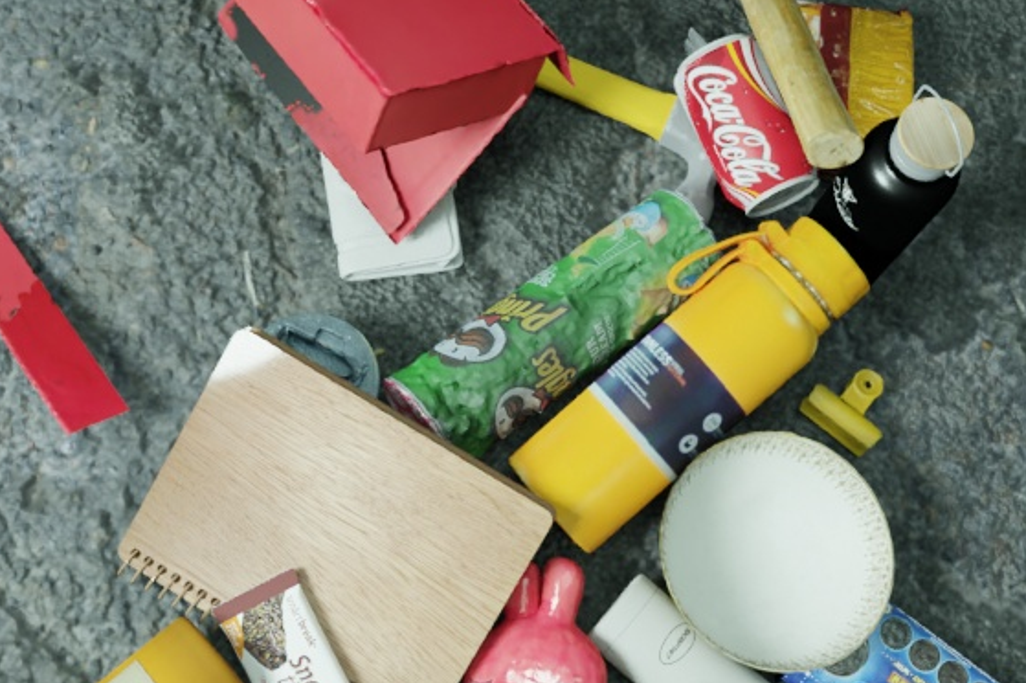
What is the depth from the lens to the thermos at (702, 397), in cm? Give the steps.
Opposite edges: (553, 517), (835, 239)
Real size parallel to the image plane: about 23.6 cm
Size in pixels = sqrt((835 - 553)^2 + (517 - 239)^2) = 396 px
Focal length: about 1680 px
Distance from the camera = focal length * real size / size in pixels = 1680 * 23.6 / 396 = 100.1 cm
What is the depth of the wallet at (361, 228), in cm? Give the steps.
Opposite edges: (326, 217), (457, 217)
Real size parallel to the image plane: about 8.4 cm
Size in pixels = 457 - 326 = 131 px
Distance from the camera = focal length * real size / size in pixels = 1680 * 8.4 / 131 = 107.7 cm
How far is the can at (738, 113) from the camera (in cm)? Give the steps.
Opposite edges: (694, 30), (778, 211)
Real size parallel to the image plane: about 12.7 cm
Size in pixels = sqrt((778 - 694)^2 + (211 - 30)^2) = 200 px
Distance from the camera = focal length * real size / size in pixels = 1680 * 12.7 / 200 = 106.7 cm
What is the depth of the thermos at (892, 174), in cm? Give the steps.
Opposite edges: (961, 108), (838, 241)
Real size parallel to the image plane: about 10.9 cm
Size in pixels = sqrt((961 - 838)^2 + (241 - 108)^2) = 181 px
Distance from the camera = focal length * real size / size in pixels = 1680 * 10.9 / 181 = 101.2 cm
